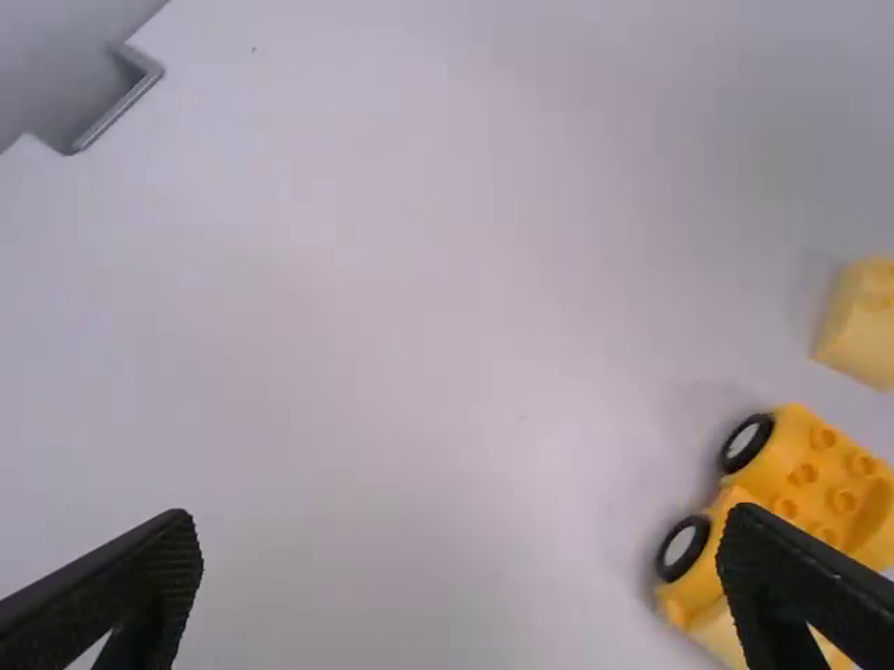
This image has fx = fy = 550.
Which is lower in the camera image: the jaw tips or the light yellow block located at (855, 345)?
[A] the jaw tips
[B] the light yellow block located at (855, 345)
A
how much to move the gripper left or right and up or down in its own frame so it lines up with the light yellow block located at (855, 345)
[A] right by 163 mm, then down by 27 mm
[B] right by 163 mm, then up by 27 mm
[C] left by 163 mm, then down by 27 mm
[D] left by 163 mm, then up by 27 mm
A
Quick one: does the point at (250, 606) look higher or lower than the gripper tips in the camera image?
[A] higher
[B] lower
B
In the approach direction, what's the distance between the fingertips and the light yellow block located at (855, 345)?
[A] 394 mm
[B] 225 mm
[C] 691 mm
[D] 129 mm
D
